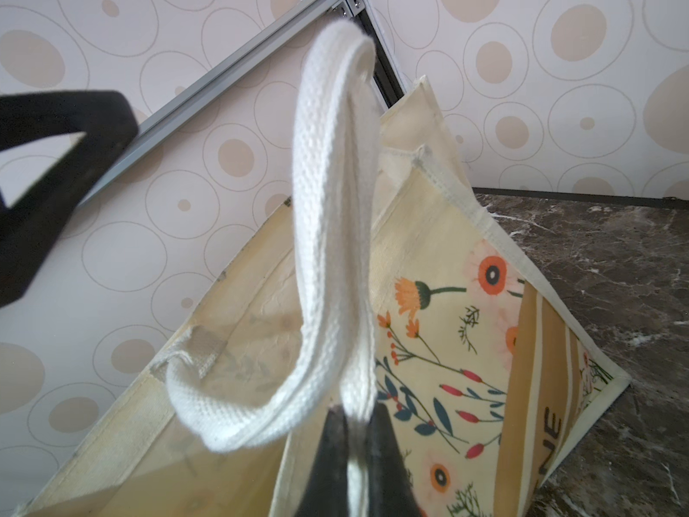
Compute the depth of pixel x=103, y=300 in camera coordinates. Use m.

approximately 0.462 meters

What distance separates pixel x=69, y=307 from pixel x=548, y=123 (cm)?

approximately 76.1 centimeters

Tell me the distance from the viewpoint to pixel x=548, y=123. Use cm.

approximately 42.5 centimeters

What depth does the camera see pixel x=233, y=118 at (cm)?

approximately 49.0 centimeters

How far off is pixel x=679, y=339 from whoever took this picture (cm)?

approximately 26.1 centimeters

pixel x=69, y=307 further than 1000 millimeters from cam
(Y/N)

N

